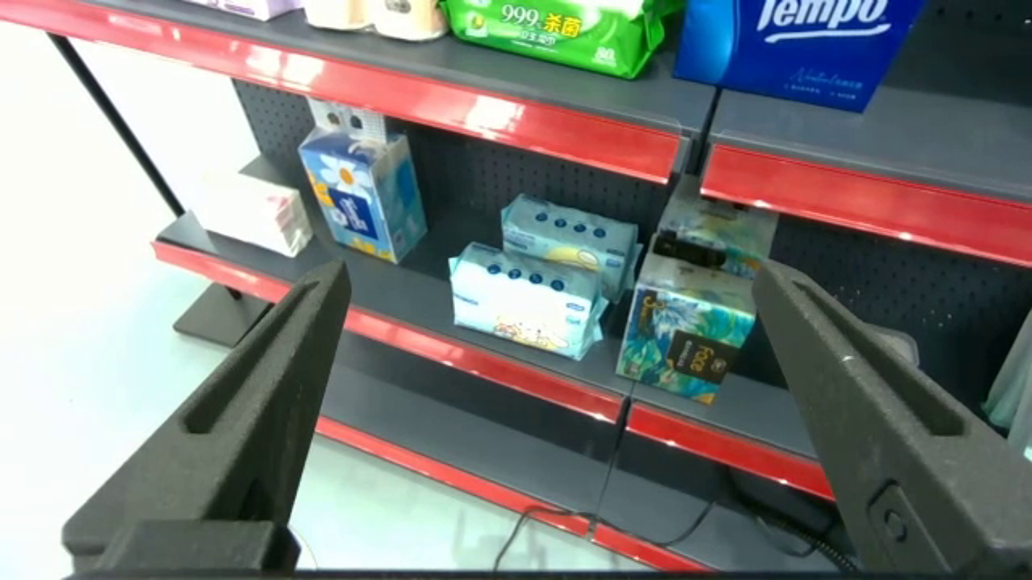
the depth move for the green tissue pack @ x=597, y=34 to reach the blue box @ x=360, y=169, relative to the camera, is farther
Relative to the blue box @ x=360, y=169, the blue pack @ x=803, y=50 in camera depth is closer.
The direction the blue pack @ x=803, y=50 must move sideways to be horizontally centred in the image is left.
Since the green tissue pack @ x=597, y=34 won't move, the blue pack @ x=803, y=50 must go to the left in the image to meet it.
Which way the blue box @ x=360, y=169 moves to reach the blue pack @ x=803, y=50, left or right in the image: right.
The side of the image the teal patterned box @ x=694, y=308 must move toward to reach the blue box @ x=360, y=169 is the left.
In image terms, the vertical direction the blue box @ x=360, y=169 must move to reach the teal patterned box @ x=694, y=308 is down.
